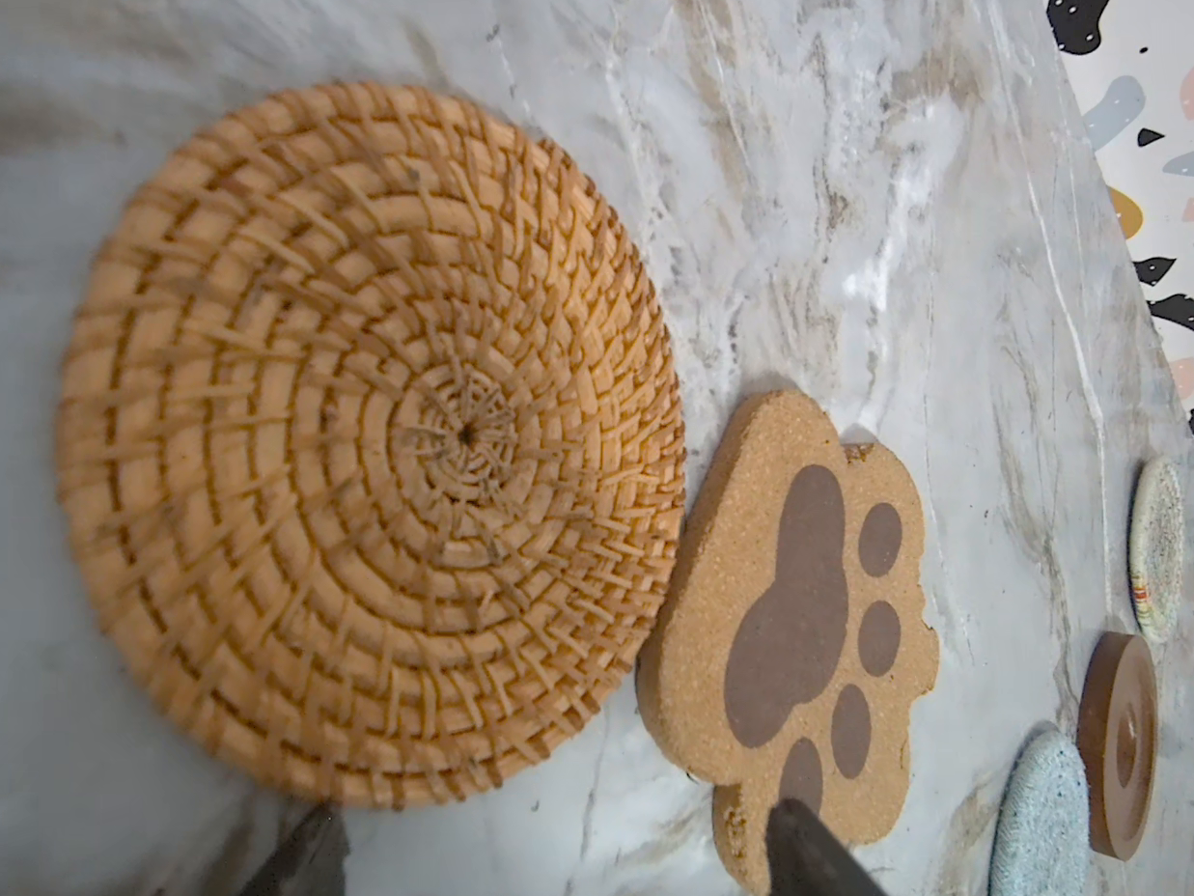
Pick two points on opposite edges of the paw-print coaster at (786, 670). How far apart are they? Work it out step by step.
True span: about 11.0 cm
Edges: (724, 862), (873, 444)
Span in the image = sqrt((873 - 724)^2 + (862 - 444)^2) = 444 px
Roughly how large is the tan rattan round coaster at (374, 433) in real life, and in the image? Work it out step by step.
True span: about 10.4 cm
Edges: (58, 446), (682, 446)
Span in the image = 682 - 58 = 624 px
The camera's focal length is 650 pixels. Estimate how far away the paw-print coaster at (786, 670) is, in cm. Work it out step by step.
Depth = focal length * true span / span in the image = 650 * 11.0 / 444 = 16.1 cm
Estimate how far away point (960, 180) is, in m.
0.235
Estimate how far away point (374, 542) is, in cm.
9.7
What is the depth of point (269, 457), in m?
0.088
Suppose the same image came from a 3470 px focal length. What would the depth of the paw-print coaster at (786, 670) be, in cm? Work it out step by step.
Depth = focal length * true span / span in the image = 3470 * 11.0 / 444 = 86.0 cm
